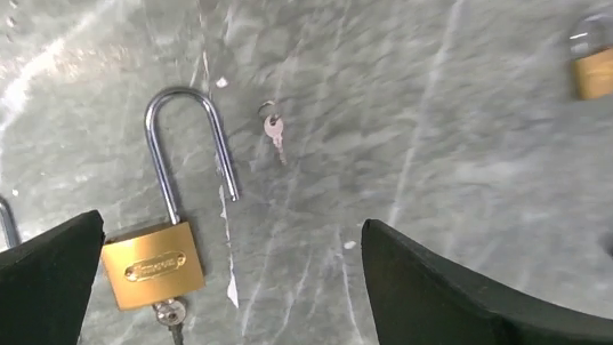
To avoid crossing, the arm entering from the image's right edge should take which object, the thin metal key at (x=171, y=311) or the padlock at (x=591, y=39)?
The padlock.
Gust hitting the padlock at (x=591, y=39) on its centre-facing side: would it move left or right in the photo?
Right.
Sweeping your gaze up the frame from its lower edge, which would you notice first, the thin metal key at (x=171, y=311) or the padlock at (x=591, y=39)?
The thin metal key.
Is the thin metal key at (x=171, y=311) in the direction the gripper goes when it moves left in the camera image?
Yes.
